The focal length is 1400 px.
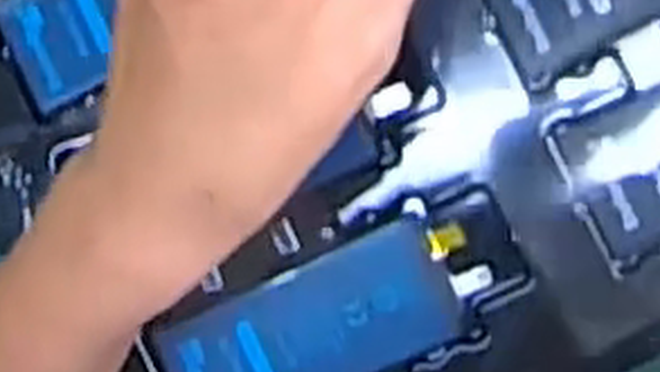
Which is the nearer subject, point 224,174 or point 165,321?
point 224,174

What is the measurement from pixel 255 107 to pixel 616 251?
0.16 m

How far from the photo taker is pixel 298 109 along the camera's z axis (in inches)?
12.89

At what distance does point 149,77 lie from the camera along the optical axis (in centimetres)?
32.0

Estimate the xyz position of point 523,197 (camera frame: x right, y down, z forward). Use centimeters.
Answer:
(6.1, 0.4, 44.3)

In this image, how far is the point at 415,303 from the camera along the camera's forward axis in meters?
0.45

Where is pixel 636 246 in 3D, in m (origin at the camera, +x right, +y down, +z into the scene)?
(0.095, 0.019, 0.437)

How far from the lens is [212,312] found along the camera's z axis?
0.46m

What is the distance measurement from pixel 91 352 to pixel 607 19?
19.2cm

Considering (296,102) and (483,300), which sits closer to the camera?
(296,102)

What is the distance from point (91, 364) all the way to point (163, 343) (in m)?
0.09

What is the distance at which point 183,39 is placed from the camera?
30.7 cm

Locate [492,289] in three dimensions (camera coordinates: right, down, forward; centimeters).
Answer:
(5.1, 3.3, 44.4)

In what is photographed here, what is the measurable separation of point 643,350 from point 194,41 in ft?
0.68

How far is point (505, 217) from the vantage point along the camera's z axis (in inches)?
17.46

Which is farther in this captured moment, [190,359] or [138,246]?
[190,359]

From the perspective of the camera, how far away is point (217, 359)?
1.500ft

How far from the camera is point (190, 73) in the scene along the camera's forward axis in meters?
0.31

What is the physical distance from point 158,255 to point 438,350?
5.47 inches

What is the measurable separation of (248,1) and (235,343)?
7.11 inches

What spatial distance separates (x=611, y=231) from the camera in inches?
17.25
